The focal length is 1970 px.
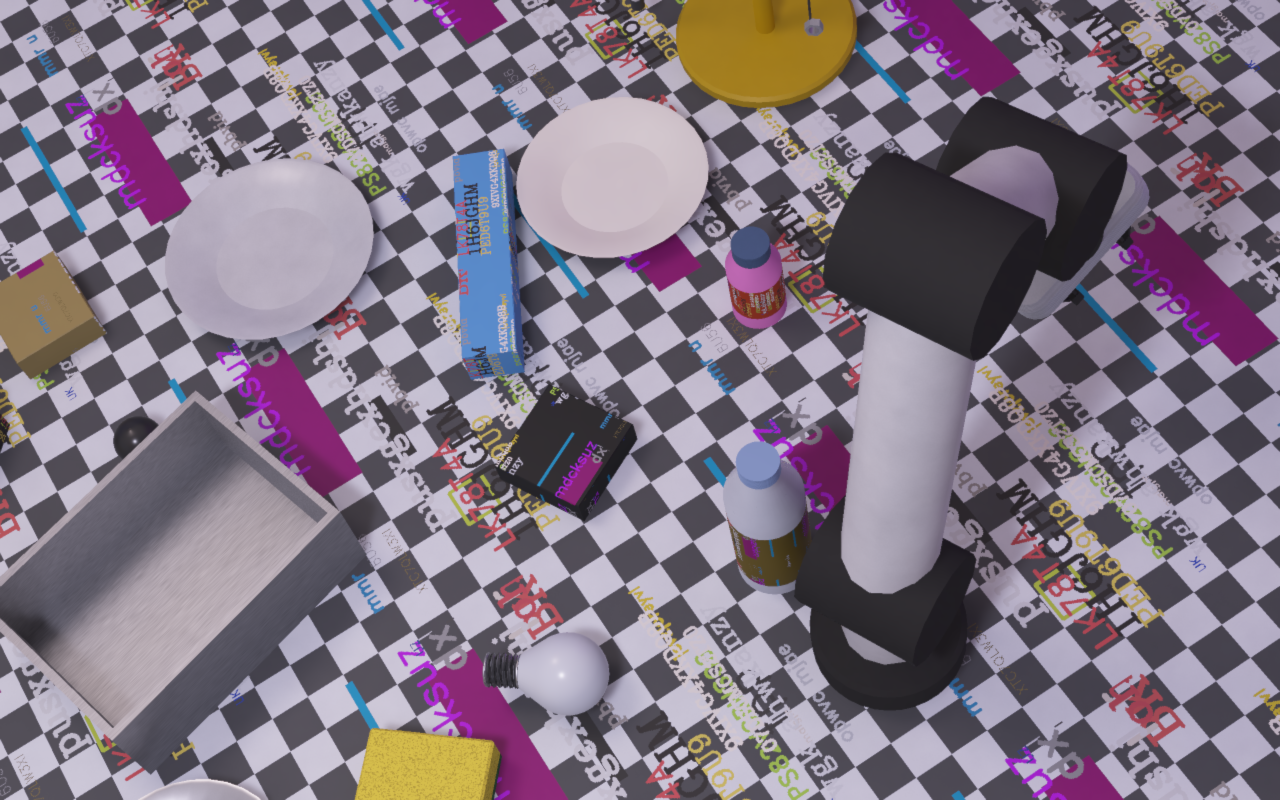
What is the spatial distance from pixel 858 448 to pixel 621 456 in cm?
35.0

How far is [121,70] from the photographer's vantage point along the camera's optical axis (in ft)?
5.87

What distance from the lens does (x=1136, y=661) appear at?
55.14 inches

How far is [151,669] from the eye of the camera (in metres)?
1.50

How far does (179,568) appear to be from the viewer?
153.5 cm

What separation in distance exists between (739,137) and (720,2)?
0.14 metres

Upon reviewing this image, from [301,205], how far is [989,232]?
0.80 m

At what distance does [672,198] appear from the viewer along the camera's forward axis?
163.2 centimetres

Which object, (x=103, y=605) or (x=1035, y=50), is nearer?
(x=103, y=605)

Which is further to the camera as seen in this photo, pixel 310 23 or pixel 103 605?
pixel 310 23

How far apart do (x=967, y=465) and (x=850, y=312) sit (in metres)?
0.16

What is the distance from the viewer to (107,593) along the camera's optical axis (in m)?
1.53

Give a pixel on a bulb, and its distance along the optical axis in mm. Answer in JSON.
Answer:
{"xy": [553, 673], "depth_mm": 1394}

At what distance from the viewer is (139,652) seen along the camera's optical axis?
4.938ft

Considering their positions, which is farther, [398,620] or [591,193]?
[591,193]

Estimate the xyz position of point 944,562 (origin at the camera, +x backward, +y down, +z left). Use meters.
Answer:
(-1.293, 0.106, -0.199)

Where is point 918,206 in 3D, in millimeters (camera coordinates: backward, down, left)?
(-1053, -103, -148)

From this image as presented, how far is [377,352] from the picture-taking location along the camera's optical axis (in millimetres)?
1608
